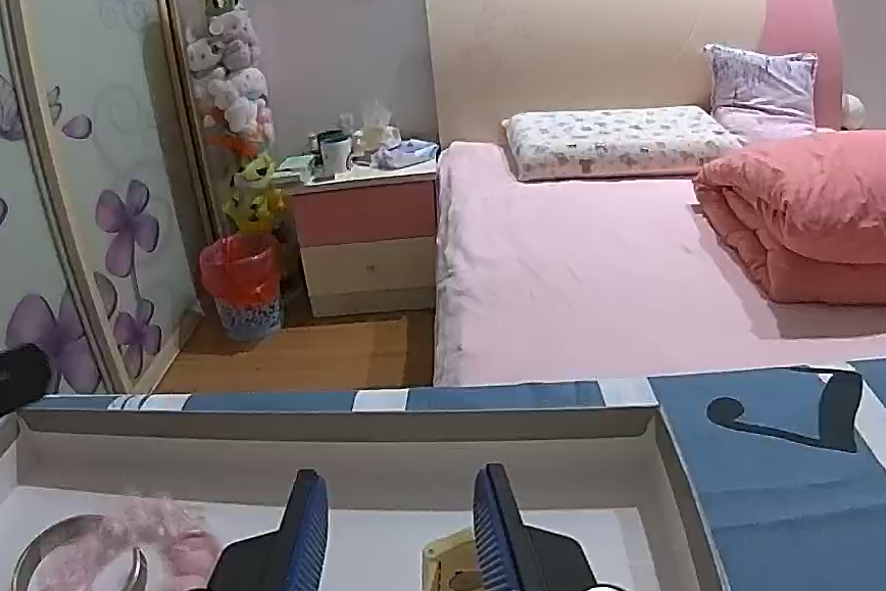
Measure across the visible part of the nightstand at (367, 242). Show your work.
Real size ≈ 45.9 cm
Edge pixels: (360, 167), (375, 311)
Size in pixels = sqrt((375 - 360)^2 + (311 - 167)^2) = 145 px
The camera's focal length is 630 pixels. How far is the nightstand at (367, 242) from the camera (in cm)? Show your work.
Depth = focal length * real size / size in pixels = 630 * 45.9 / 145 = 199.4 cm
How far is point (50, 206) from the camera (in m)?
1.359
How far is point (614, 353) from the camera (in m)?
0.908
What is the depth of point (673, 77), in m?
1.822
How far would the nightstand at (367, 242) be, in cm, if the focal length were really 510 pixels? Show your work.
Depth = focal length * real size / size in pixels = 510 * 45.9 / 145 = 161.4 cm
